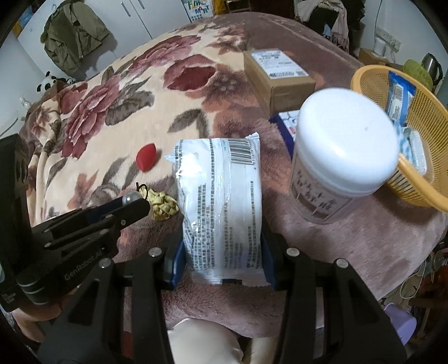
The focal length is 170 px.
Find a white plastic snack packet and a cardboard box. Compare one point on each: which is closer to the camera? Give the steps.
White plastic snack packet: at (217, 173), depth ≈ 9.3 cm
Cardboard box: at (280, 84), depth ≈ 23.1 cm
Depths: 9.3 < 23.1
Closer to the camera: white plastic snack packet
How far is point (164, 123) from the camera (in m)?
0.353
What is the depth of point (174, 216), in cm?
26.8
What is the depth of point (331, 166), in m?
0.101
